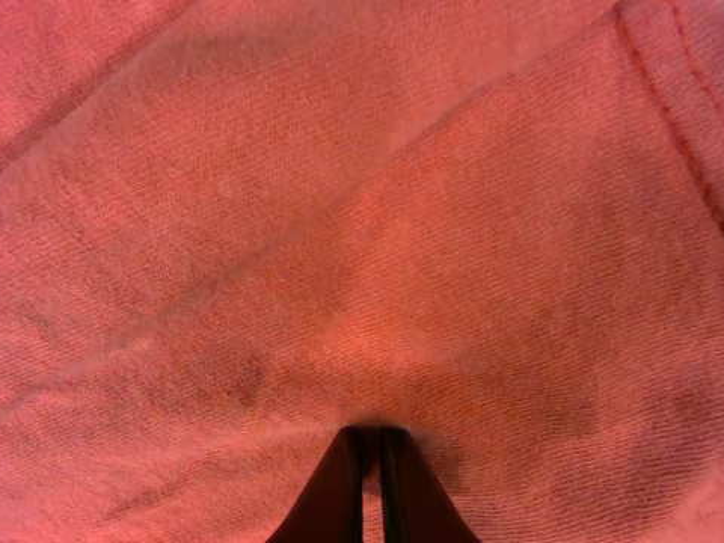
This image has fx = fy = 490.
(1) How much distance lies between the point at [377, 49] and the point at [720, 423], point to point, in cm? Just the number.
Solution: 8.8
(2) Any idea how far the point at [661, 237] is from the point at [297, 263], in cm? Just the number.
Solution: 6.3
(3) Please give distance of the point at [273, 118] from the point at [619, 211]. Measure in cm. Just the number.
Solution: 5.9
